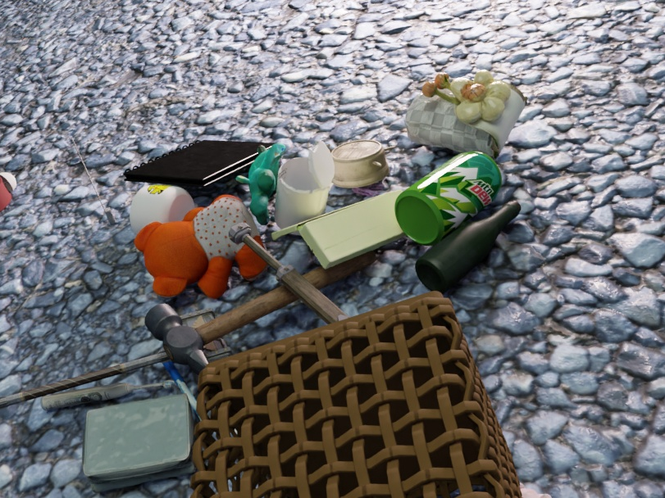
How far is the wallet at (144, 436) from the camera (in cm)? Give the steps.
Opposite edges: (83, 442), (192, 442)
True span ≈ 12.9 cm
Span in pixels = 192 - 83 = 109 px
Focal length ≈ 750 px
Distance = focal length * true span / span in pixels = 750 * 12.9 / 109 = 88.8 cm
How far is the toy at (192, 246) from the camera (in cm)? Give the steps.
Opposite edges: (150, 273), (259, 231)
True span ≈ 17.1 cm
Span in pixels = sqrt((259 - 150)^2 + (273 - 231)^2) = 117 px
Distance = focal length * true span / span in pixels = 750 * 17.1 / 117 = 109.6 cm
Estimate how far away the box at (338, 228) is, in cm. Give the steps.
Opposite edges: (273, 238), (401, 192)
True span ≈ 18.8 cm
Span in pixels = sqrt((401 - 273)^2 + (238 - 192)^2) = 136 px
Distance = focal length * true span / span in pixels = 750 * 18.8 / 136 = 103.7 cm
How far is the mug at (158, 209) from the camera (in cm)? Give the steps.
Opposite edges: (129, 220), (193, 200)
True span ≈ 10.6 cm
Span in pixels = sqrt((193 - 129)^2 + (220 - 200)^2) = 67 px
Distance = focal length * true span / span in pixels = 750 * 10.6 / 67 = 118.7 cm
